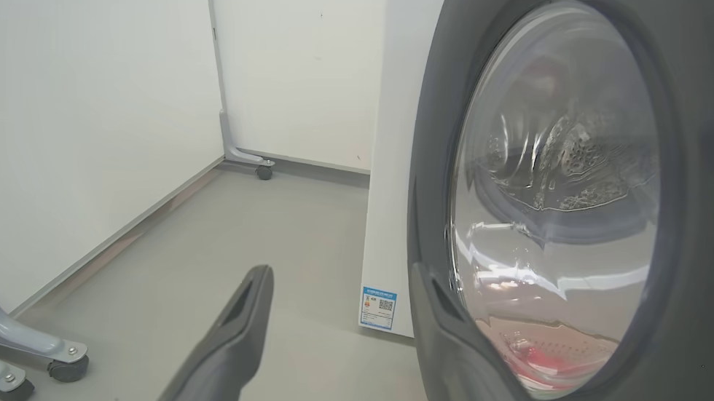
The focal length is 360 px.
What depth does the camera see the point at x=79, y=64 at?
Around 0.638 metres
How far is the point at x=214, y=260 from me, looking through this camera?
Around 0.798 metres
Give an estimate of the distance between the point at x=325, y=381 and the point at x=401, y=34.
Around 0.526 metres
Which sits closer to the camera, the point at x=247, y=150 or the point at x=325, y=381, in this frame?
The point at x=325, y=381
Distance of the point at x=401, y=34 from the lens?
Around 0.391 metres
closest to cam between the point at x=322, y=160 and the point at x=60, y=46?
The point at x=60, y=46
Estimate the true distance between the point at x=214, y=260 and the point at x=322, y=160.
Around 0.445 metres
